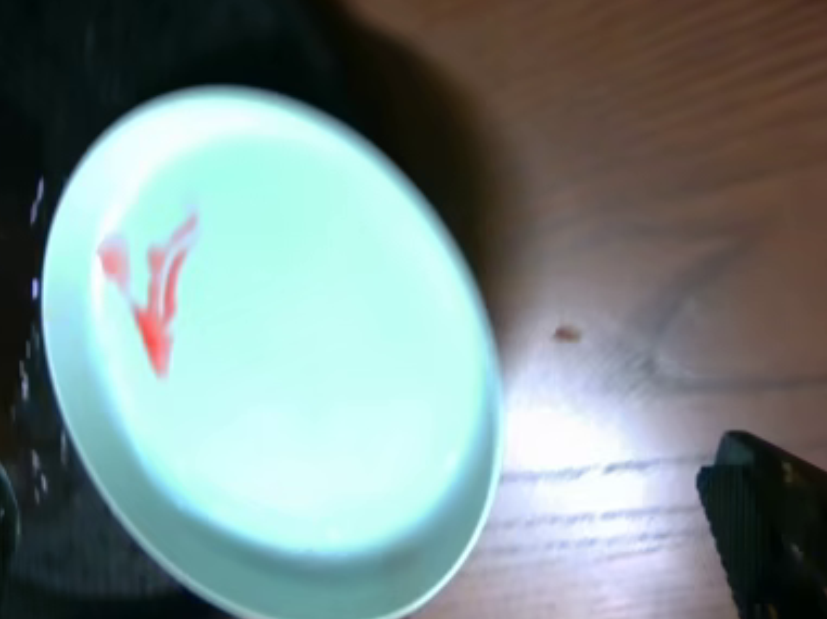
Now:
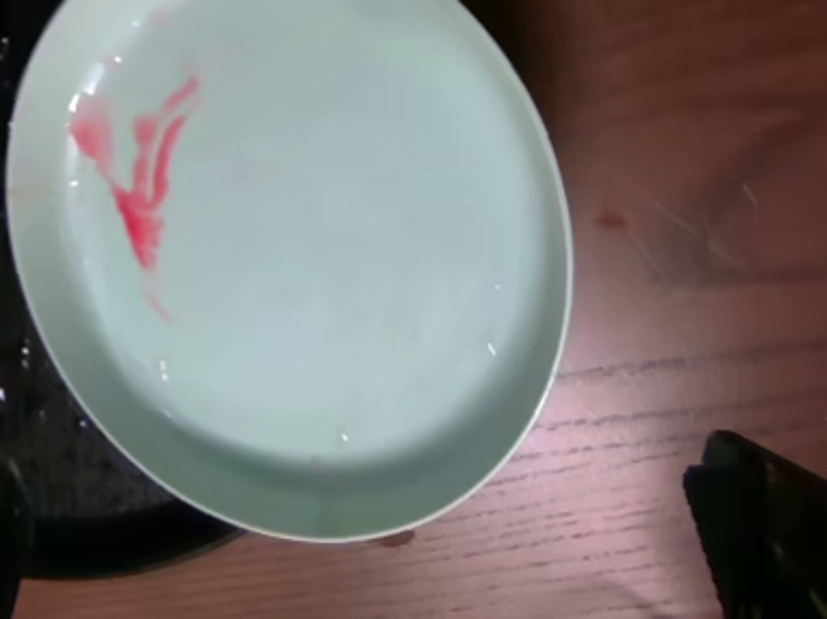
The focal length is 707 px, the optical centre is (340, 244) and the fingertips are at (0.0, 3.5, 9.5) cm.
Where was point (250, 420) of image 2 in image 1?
[251, 512]
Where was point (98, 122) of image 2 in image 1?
[119, 250]
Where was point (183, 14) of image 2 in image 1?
[187, 165]
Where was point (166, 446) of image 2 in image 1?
[179, 533]
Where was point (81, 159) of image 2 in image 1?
[105, 280]
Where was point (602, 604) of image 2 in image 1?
out of view
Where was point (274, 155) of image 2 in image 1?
[264, 282]
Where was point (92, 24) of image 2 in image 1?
[113, 171]
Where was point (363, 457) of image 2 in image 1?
[349, 551]
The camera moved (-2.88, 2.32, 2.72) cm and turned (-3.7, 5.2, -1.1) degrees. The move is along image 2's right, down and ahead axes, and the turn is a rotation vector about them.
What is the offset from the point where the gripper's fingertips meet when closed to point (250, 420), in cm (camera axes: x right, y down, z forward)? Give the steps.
Match in image 1: (251, 512)
Lens distortion: small
Without the rotation = (251, 512) rotated by (3.7, -5.2, 1.1) degrees = (183, 462)
Disparity in x = 183 - 250 = -67 px
Pixels from centre = 183 - 340 = -157 px
Depth = (focal length · move right - pixels from centre · move ahead) / disparity = (707 · (-2.88) - (-157) · 2.72) / (-67) = (-2036.16 - (-427.04)) / (-67) = -1609.12 / (-67) = 24.0 cm
Right of the camera = (x - centre x) · depth / focal length = (250 - 340) · 24.0 / 707 = -3.1 cm
Down from the camera = (y - centre y) · depth / focal length = (420 - 244) · 24.0 / 707 = 6.0 cm
Offset = (right, down, depth) - fingertips = (-3.1, 6.0, 24.0) - (0.0, 3.5, 9.5) = (-3.1, 2.5, 14.5) cm
Is that point where the fingertips would close? no
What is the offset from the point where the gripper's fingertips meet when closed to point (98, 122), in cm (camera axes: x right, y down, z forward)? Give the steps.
Match in image 1: (119, 250)
Lens distortion: small
Without the rotation = (119, 250) rotated by (3.7, -5.2, 1.1) degrees = (46, 199)
Disparity in y = 199 - 122 = 77 px
Pixels from centre = 199 - 244 = -45 px
Depth = (focal length · move down - pixels from centre · move ahead) / disparity = (707 · 2.32 - (-45) · 2.72) / 77 = (1640.24 - (-122.4)) / 77 = 1762.64 / 77 = 22.9 cm
Right of the camera = (x - centre x) · depth / focal length = (98 - 340) · 22.9 / 707 = -7.8 cm
Down from the camera = (y - centre y) · depth / focal length = (122 - 244) · 22.9 / 707 = -4.0 cm
Offset = (right, down, depth) - fingertips = (-7.8, -4.0, 22.9) - (0.0, 3.5, 9.5) = (-7.8, -7.5, 13.4) cm
Is that point where the fingertips would close? no
